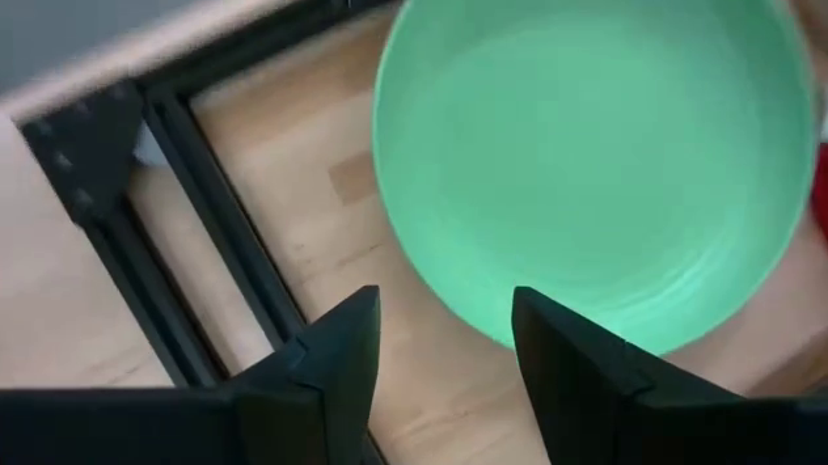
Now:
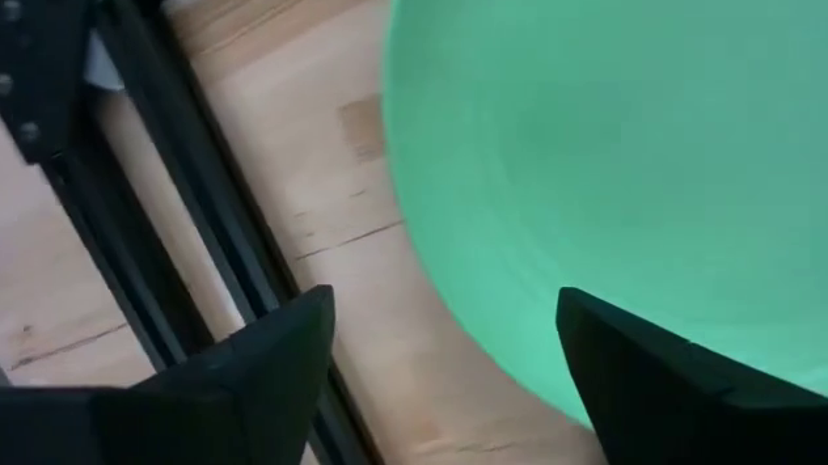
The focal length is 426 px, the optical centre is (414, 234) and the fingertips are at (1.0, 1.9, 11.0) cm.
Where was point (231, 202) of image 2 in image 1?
[251, 241]
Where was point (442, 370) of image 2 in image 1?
[418, 356]
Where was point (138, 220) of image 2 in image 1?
[161, 269]
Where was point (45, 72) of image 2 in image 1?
[100, 153]
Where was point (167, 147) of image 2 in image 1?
[203, 205]
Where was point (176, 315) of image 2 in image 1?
[197, 341]
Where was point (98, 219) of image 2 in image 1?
[133, 267]
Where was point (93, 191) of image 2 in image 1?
[130, 245]
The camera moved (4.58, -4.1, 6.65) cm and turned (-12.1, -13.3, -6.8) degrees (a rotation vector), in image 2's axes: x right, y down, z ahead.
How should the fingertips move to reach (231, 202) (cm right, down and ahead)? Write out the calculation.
Same point in image 1: (251, 241)
Lens distortion: small
Without the rotation = (251, 241) rotated by (12.1, 13.3, 6.8) degrees = (360, 139)
Shift in x = 360 − 231 = 129 px
Pixels from centre = 360 − 414 = -54 px
Depth = (focal length × move right − pixels from centre × move ahead) ÷ shift = (426 × 4.58 − (-54) × 6.65) ÷ 129 = (1951.08 − (-359.1)) ÷ 129 = 2310.18 ÷ 129 = 17.9 cm
Right of the camera = (x − centre x) × depth ÷ focal length = (231 − 414) × 17.9 ÷ 426 = -7.7 cm
Down from the camera = (y − centre y) × depth ÷ focal length = (202 − 234) × 17.9 ÷ 426 = -1.3 cm
From the fingertips = (right, down, depth) − fingertips = (-7.7, -1.3, 17.9) − (1.0, 1.9, 11.0) = (-8.7, -3.2, 6.9) cm
If I closed now, would that point be between the fingertips? no
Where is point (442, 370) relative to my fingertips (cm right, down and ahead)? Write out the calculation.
Same point in image 1: (418, 356)
Lens distortion: small
Without the rotation = (418, 356) rotated by (12.1, 13.3, 6.8) degrees = (508, 270)
Shift in y = 270 − 370 = -100 px
Pixels from centre = 270 − 234 = 36 px
Depth = (focal length × move down − pixels from centre × move ahead) ÷ shift = (426 × (-4.1) − 36 × 6.65) ÷ (-100) = (-1746.6 − 239.4) ÷ (-100) = -1986 ÷ (-100) = 19.9 cm
Right of the camera = (x − centre x) × depth ÷ focal length = (442 − 414) × 19.9 ÷ 426 = 1.3 cm
Down from the camera = (y − centre y) × depth ÷ focal length = (370 − 234) × 19.9 ÷ 426 = 6.4 cm
From the fingertips = (right, down, depth) − fingertips = (1.3, 6.4, 19.9) − (1.0, 1.9, 11.0) = (0.3, 4.5, 8.9) cm
If I closed now, would that point be between the fingertips? no
